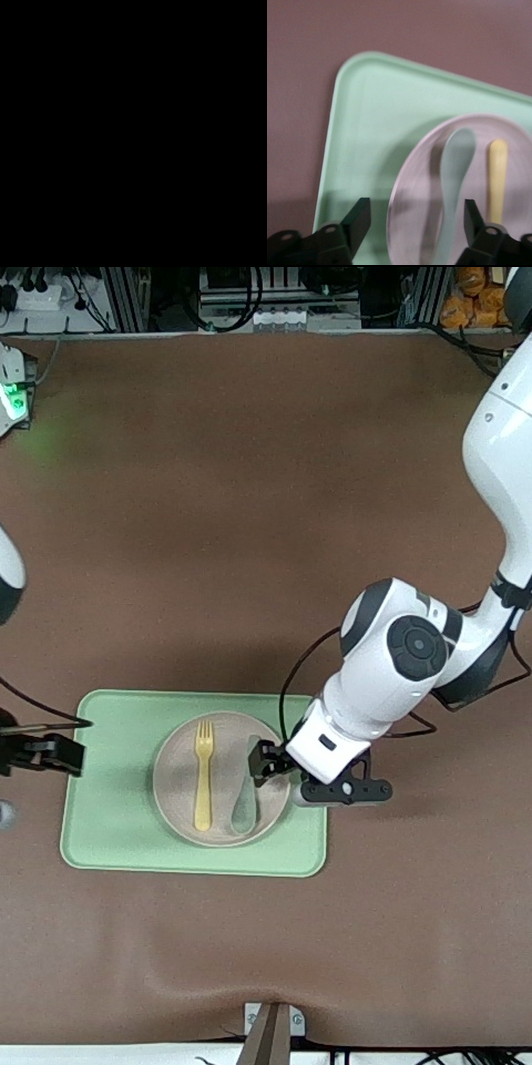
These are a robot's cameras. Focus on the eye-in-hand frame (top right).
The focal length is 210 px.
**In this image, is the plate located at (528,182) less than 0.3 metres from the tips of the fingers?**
yes

